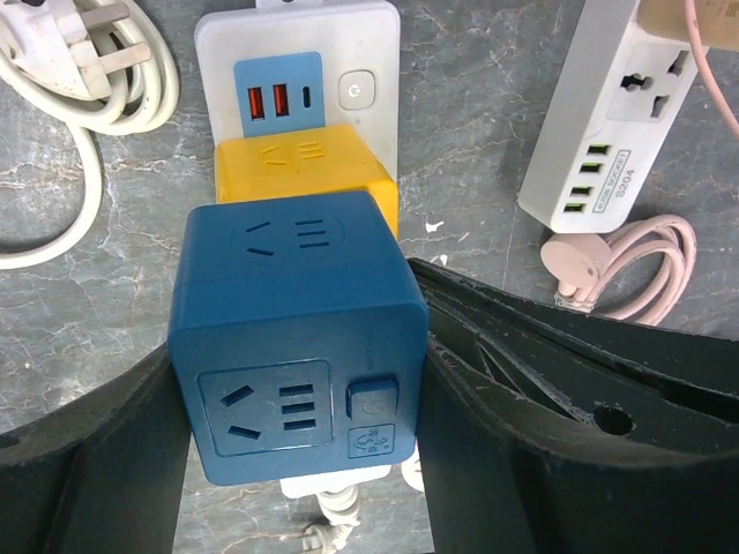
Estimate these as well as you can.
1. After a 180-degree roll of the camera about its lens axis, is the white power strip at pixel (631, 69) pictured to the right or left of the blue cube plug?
left
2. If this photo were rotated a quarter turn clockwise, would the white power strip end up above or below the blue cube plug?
below
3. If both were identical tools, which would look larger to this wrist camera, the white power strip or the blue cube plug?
the blue cube plug
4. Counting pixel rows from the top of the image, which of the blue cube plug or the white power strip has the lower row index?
the white power strip
